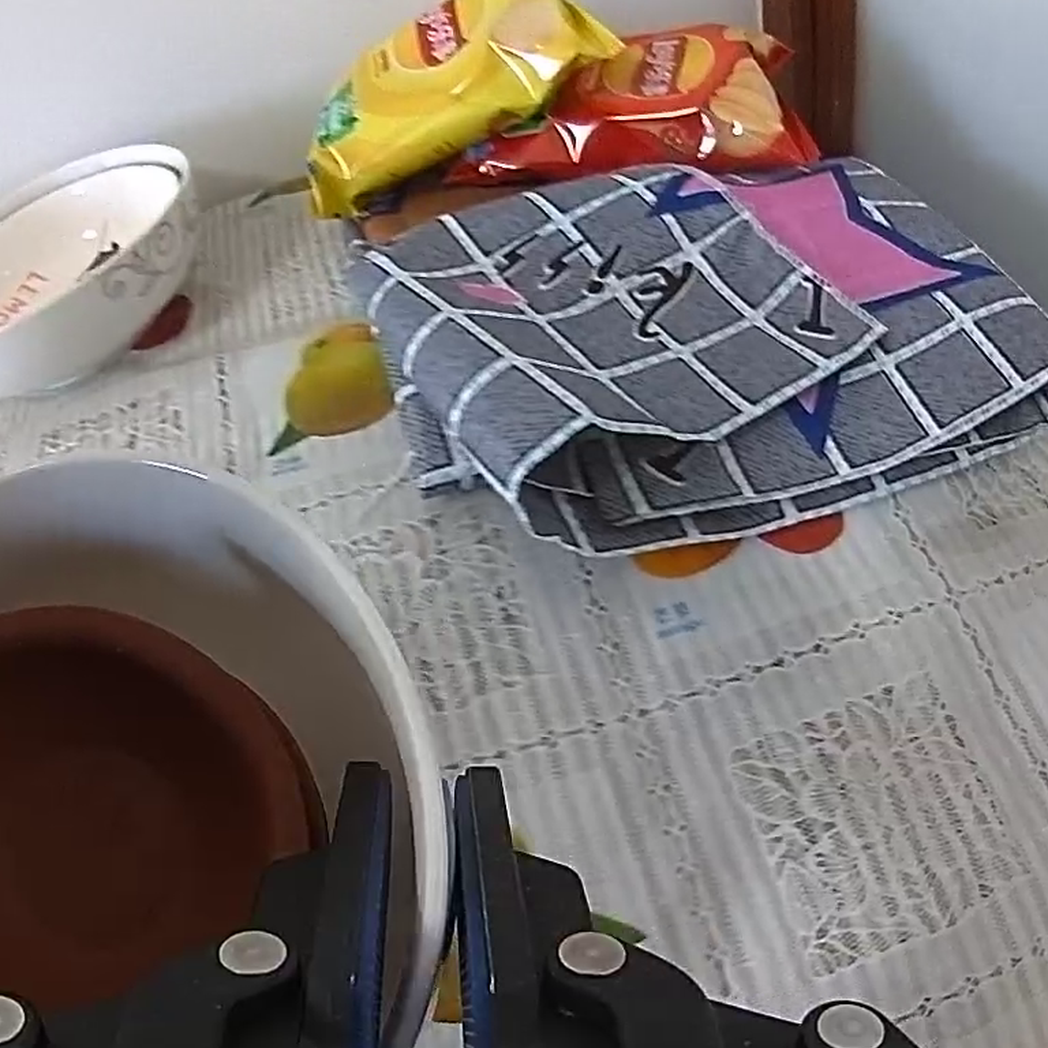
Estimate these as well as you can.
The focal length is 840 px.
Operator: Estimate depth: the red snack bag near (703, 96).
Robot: 0.352 meters
